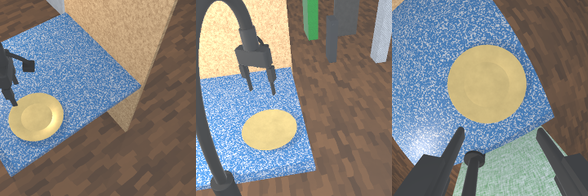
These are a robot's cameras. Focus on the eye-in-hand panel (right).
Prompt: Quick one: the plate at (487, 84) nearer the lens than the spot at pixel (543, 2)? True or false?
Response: True.

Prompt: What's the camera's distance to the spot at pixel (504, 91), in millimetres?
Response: 405

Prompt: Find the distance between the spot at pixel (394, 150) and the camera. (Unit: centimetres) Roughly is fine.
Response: 125

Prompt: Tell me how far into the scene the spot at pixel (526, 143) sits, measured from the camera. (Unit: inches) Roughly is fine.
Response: 31

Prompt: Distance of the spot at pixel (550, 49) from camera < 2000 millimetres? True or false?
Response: True.

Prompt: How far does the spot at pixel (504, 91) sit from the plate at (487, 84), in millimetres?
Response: 64

